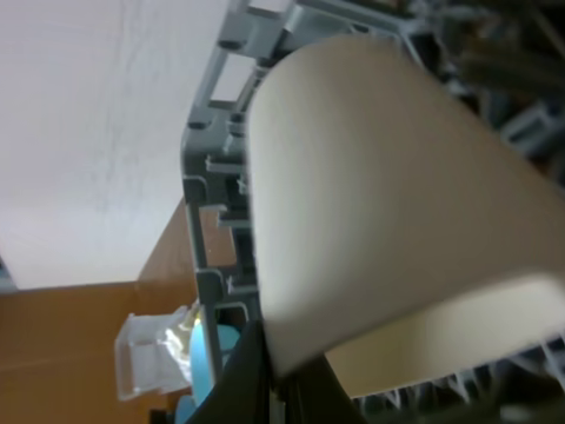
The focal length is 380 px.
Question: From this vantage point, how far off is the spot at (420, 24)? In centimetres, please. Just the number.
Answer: 22.1

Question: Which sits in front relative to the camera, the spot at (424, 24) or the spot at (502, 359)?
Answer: spot at (502, 359)

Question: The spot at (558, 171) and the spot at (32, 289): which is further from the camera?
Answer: spot at (32, 289)

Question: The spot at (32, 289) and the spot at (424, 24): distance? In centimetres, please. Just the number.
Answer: 133.8

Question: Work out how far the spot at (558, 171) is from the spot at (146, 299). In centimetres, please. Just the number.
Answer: 113.2

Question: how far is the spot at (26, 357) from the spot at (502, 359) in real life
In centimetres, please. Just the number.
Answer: 131.1

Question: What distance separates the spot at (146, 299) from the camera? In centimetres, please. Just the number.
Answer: 112.5

